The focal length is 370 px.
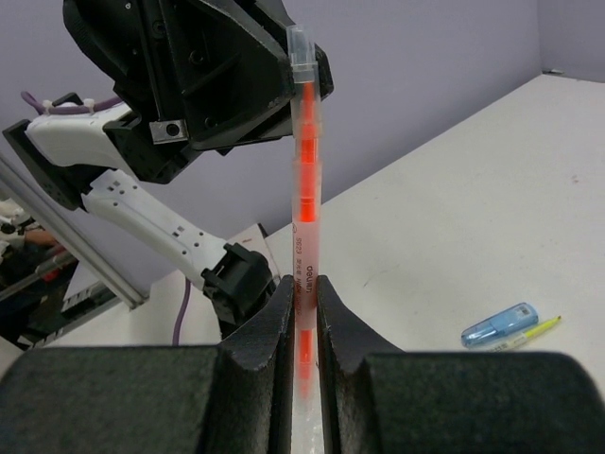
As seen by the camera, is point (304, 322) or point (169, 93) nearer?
point (304, 322)

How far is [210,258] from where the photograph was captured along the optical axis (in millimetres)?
473

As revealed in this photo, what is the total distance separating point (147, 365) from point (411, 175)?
2.406 feet

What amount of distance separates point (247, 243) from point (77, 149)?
0.41 metres

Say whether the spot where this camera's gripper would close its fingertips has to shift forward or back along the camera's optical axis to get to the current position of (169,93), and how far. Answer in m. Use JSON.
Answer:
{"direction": "forward", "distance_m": 0.030}

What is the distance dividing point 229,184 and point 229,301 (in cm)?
34.4

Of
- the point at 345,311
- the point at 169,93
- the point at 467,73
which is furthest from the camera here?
the point at 467,73

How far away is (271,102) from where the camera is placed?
128mm

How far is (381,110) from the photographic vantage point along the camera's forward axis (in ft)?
2.53

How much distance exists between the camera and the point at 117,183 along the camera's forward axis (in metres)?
0.47

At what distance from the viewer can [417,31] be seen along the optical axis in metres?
0.72

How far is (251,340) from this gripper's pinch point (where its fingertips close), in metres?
0.07

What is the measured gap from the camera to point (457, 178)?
658 mm

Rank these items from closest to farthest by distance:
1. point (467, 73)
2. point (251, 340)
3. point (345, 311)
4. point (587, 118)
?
point (251, 340)
point (345, 311)
point (587, 118)
point (467, 73)

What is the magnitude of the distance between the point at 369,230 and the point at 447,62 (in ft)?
1.34

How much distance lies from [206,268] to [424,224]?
1.150 feet

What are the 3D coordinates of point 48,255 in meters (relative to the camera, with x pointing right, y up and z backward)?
(-0.903, -0.080, -1.269)

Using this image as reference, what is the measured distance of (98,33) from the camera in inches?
8.66

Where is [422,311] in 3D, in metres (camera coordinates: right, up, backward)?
(0.146, -0.103, -0.484)

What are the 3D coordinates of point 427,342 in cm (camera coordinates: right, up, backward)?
(14.2, -13.3, -44.8)

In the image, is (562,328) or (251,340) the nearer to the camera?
(251,340)

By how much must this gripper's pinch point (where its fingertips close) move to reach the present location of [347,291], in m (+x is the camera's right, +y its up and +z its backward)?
(0.058, -0.072, -0.417)

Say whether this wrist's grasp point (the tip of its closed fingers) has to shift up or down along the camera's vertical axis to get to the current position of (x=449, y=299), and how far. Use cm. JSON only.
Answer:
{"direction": "down", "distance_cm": 6.9}

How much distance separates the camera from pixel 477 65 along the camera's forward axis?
0.79 metres

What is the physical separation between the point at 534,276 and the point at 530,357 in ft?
1.62

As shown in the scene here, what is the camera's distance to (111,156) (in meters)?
0.37

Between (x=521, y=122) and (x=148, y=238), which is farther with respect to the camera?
(x=521, y=122)
